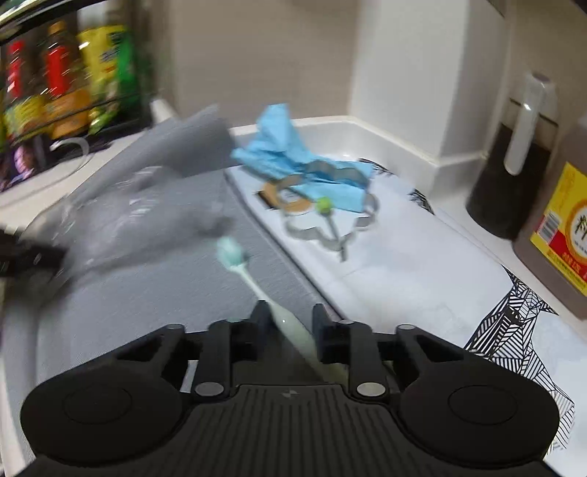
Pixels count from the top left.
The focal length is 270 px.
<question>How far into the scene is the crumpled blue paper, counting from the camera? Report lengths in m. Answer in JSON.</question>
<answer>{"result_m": 0.266}</answer>
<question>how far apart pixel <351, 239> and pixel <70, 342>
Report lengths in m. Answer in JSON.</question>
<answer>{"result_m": 0.231}</answer>
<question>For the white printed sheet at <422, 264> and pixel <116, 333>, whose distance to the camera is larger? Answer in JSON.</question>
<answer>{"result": "white printed sheet at <422, 264>"}</answer>
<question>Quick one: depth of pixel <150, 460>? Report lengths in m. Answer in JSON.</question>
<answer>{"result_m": 0.033}</answer>
